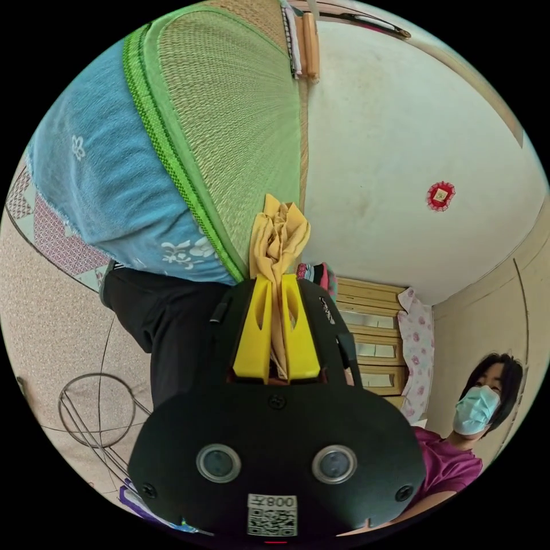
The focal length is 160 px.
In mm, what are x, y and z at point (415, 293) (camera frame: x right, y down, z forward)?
(2933, 293, 2618)

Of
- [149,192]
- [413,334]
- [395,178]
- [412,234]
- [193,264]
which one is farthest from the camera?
[413,334]

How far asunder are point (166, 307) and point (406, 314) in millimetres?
3406

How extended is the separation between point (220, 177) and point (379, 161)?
1.581m

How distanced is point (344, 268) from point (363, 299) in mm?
669

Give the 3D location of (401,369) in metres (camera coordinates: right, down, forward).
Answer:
(2.157, 1.555, 1.982)

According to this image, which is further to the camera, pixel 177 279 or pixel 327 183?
pixel 327 183

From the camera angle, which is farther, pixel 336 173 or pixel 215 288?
pixel 336 173

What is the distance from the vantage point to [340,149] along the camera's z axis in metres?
1.056

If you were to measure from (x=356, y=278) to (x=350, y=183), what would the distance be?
78.17 inches

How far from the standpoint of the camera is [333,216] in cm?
177.1

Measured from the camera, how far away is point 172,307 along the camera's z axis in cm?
25.5

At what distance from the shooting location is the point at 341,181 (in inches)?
52.74

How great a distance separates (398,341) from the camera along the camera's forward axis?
222.4 centimetres

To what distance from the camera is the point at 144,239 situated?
18.0 centimetres

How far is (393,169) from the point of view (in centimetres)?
103.8

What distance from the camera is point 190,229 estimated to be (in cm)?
18.8

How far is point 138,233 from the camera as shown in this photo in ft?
0.551

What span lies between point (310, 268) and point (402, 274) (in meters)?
1.758

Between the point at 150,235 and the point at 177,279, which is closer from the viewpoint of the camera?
the point at 150,235

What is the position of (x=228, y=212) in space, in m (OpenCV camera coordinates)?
(-0.075, -0.104, 0.235)

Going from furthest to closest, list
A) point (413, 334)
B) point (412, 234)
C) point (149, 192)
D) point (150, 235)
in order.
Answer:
point (413, 334)
point (412, 234)
point (150, 235)
point (149, 192)

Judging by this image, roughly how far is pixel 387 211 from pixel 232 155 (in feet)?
6.221
